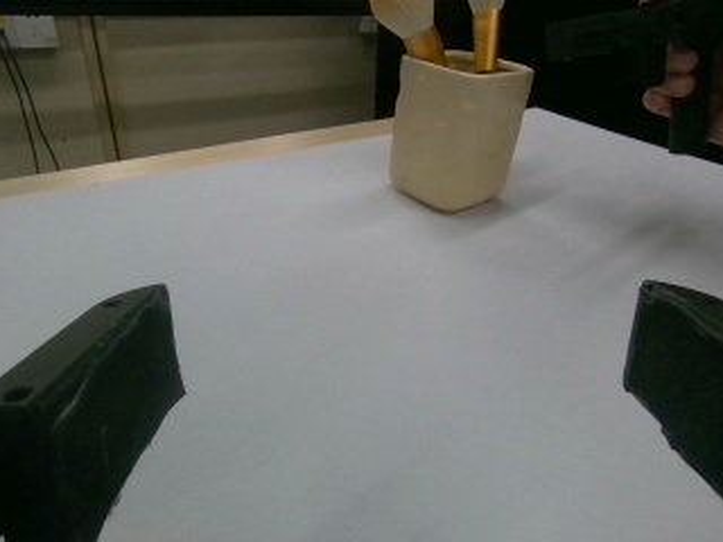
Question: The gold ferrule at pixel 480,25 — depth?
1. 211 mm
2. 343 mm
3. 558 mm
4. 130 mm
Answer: 2

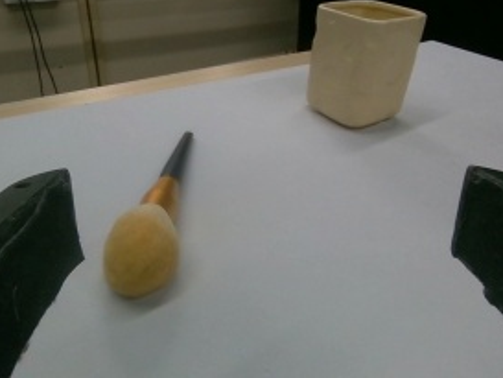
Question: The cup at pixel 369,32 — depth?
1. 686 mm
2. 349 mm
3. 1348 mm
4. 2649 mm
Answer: 2

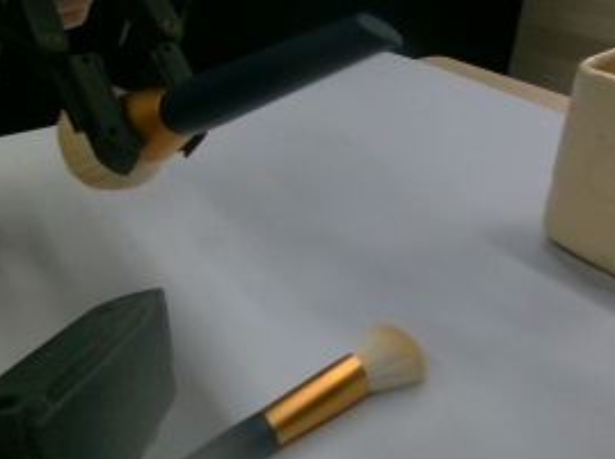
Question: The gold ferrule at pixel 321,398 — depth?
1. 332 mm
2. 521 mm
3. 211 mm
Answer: 3

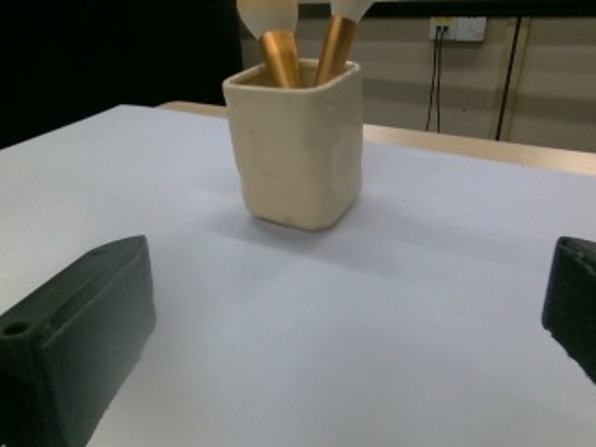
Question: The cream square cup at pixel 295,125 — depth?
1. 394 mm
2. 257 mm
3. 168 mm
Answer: 2

